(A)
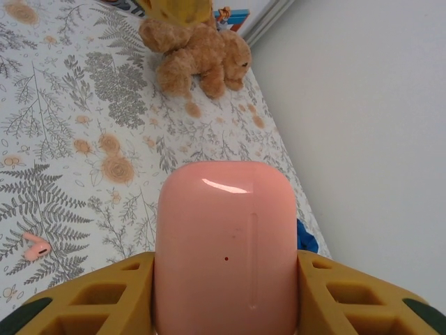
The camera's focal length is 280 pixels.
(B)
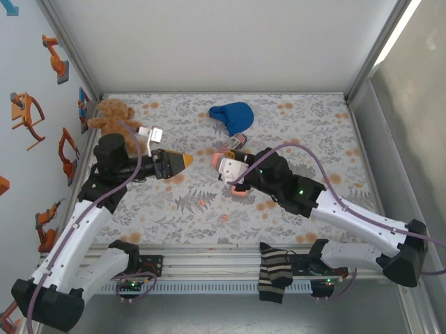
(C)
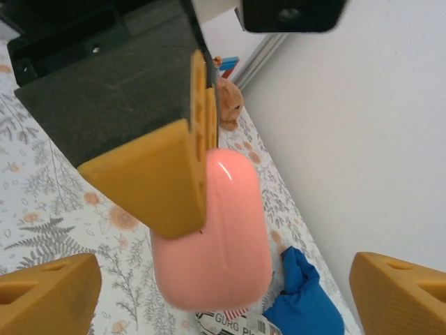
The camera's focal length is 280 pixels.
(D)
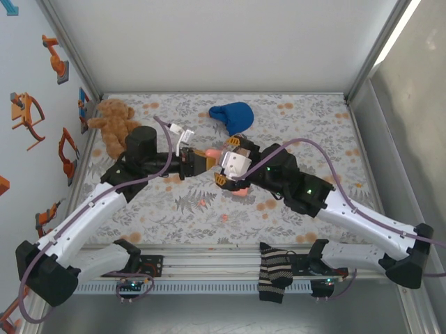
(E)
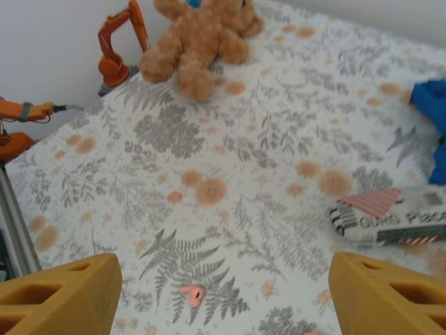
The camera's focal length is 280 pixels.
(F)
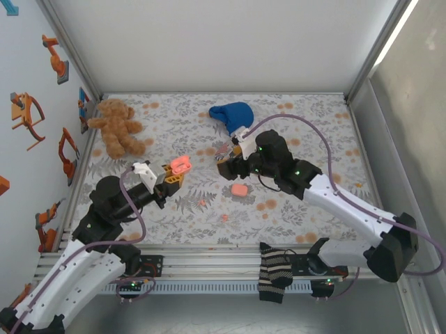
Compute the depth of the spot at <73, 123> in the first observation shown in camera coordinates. Looking through the camera, the spot at <73, 123> in the first observation shown is about 38.3 cm away.
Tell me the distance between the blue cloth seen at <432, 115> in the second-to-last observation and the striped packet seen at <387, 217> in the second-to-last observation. The distance of the blue cloth seen at <432, 115> in the second-to-last observation from the striped packet seen at <387, 217> in the second-to-last observation is about 16.3 cm.
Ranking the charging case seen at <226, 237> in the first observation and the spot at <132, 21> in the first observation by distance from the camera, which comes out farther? Between the charging case seen at <226, 237> in the first observation and the spot at <132, 21> in the first observation, the object deeper in the scene is the spot at <132, 21> in the first observation.
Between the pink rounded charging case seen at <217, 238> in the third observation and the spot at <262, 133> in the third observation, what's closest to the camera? Of the two, the pink rounded charging case seen at <217, 238> in the third observation and the spot at <262, 133> in the third observation, the one nearest the camera is the pink rounded charging case seen at <217, 238> in the third observation.
